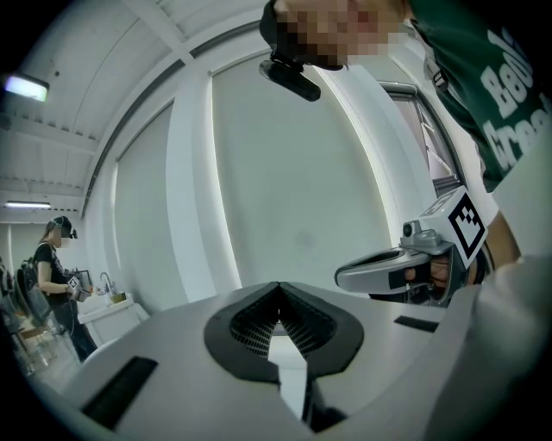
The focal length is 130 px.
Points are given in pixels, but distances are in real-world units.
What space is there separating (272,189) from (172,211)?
469mm

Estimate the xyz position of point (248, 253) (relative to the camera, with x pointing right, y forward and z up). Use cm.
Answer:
(-13.6, 60.7, -15.5)

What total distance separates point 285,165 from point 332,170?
0.208 meters

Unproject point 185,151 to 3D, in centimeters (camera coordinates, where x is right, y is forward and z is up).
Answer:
(-43.5, 49.6, 33.4)

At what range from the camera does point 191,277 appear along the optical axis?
0.479 meters

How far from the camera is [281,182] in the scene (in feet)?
1.869

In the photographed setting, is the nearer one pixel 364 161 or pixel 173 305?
pixel 364 161

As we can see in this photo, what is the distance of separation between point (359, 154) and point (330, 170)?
0.523ft

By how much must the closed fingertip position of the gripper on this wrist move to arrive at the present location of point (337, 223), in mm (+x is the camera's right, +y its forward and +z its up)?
(248, 410, 45)

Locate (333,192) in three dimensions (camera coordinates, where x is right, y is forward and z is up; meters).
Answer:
(0.240, 0.523, 0.124)

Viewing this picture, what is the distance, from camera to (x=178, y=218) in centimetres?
49.3

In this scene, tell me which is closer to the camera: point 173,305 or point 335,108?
point 335,108

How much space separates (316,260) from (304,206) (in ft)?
0.796

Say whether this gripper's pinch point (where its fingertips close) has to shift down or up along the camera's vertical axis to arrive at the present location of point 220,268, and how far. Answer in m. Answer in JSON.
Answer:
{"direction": "down", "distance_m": 0.150}

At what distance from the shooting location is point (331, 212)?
1.723ft

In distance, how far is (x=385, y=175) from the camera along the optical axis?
0.413 m

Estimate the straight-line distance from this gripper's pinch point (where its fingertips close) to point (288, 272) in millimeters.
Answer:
493

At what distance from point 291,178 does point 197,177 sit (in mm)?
420

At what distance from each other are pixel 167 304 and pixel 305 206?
1.197m

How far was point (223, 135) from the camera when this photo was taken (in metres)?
0.635

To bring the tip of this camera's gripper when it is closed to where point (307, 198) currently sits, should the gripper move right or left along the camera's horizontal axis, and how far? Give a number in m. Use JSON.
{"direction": "right", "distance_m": 0.123}

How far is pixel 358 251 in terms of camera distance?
501 millimetres

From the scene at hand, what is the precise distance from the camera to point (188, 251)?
482mm

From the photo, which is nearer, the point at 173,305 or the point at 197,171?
the point at 197,171

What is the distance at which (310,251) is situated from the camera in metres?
0.546
